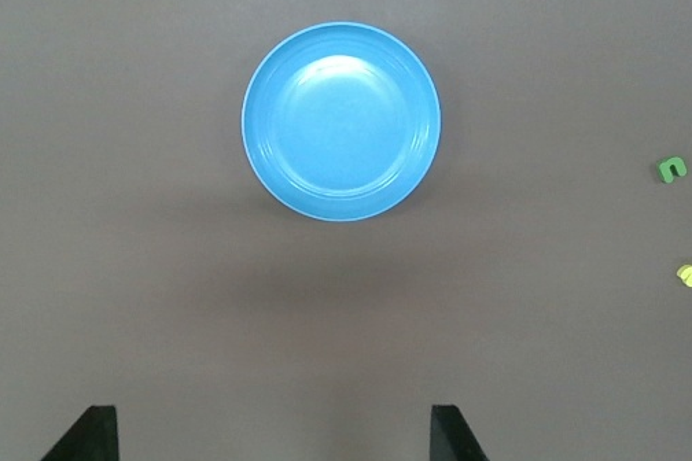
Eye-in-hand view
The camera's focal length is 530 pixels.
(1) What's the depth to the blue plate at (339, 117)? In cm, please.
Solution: About 54.5 centimeters from the camera.
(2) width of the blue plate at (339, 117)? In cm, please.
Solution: My estimate is 19.6 centimeters.
